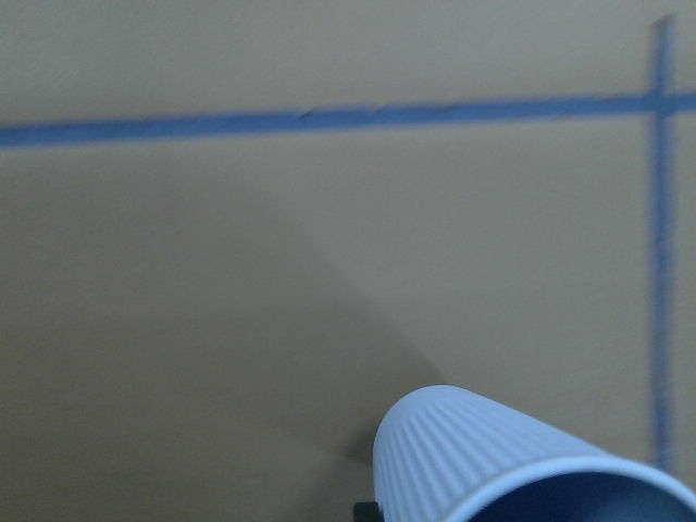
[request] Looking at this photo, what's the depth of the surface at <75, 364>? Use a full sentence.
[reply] The z-distance from the camera to the surface at <75, 364> is 23.1 cm.
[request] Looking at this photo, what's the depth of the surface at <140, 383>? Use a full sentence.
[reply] The z-distance from the camera to the surface at <140, 383> is 23.3 cm.
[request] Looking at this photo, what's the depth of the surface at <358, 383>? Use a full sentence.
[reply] The z-distance from the camera to the surface at <358, 383> is 23.8 cm.
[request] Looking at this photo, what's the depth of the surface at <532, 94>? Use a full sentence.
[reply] The z-distance from the camera to the surface at <532, 94> is 23.5 cm.
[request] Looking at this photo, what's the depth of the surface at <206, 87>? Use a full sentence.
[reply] The z-distance from the camera to the surface at <206, 87> is 22.8 cm.
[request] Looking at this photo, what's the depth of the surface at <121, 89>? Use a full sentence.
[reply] The z-distance from the camera to the surface at <121, 89> is 22.6 cm.
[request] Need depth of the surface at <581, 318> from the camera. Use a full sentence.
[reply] As far as I can tell, the surface at <581, 318> is 24.2 cm from the camera.
